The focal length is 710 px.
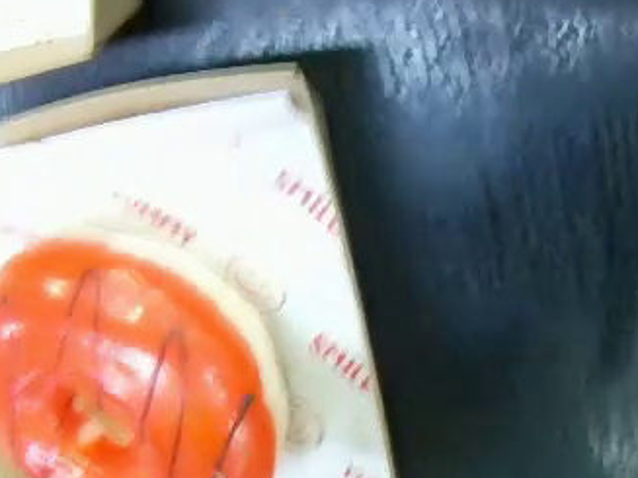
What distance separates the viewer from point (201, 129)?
5.63 inches

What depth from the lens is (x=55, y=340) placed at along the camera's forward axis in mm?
166

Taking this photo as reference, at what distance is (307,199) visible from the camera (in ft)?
0.47

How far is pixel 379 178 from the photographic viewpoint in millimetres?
168

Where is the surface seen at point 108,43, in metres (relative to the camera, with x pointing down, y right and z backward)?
(-0.051, -0.056, -0.176)

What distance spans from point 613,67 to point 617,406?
0.09 metres

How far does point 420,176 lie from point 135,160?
2.56 inches

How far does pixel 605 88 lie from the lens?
145 millimetres

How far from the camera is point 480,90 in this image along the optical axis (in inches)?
6.05

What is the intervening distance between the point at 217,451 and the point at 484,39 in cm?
11.4

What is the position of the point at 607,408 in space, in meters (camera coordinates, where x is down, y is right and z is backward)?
(0.044, 0.075, -0.170)

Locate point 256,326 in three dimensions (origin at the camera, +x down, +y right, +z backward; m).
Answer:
(0.020, -0.014, -0.160)

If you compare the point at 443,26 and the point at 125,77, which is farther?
the point at 125,77

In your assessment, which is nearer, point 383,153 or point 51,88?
point 383,153

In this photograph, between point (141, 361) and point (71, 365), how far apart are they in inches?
0.83

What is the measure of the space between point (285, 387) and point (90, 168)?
6.9cm

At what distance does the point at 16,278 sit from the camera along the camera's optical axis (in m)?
0.17

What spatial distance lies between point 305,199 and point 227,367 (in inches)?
1.70

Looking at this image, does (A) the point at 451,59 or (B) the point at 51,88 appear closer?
(A) the point at 451,59

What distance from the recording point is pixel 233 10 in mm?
164

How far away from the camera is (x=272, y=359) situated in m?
0.16
